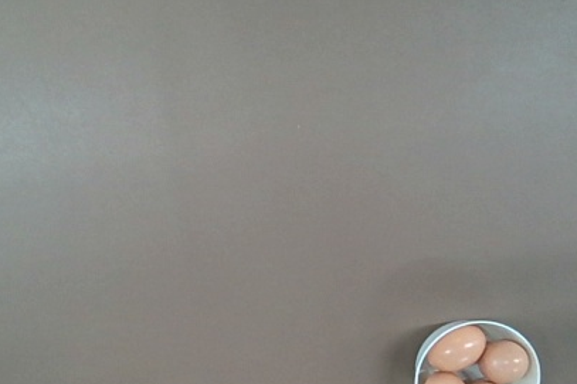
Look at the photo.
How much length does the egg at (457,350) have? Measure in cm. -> 6.0 cm
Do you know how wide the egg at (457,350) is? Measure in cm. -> 3.5 cm
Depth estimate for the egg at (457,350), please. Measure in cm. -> 52.0 cm
